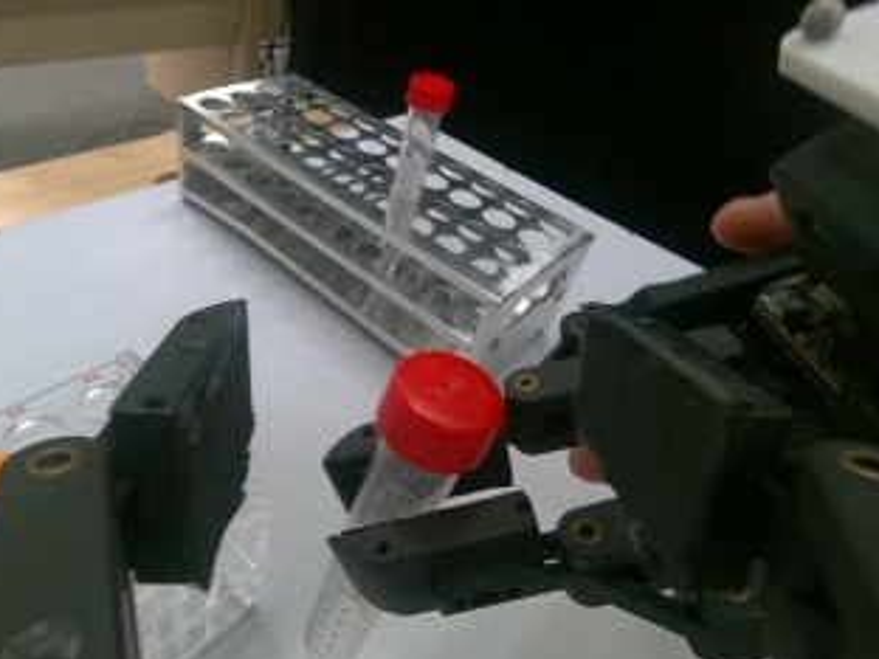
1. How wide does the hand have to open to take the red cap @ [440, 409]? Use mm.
~19 millimetres.
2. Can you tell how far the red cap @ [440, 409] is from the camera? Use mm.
~103 millimetres.
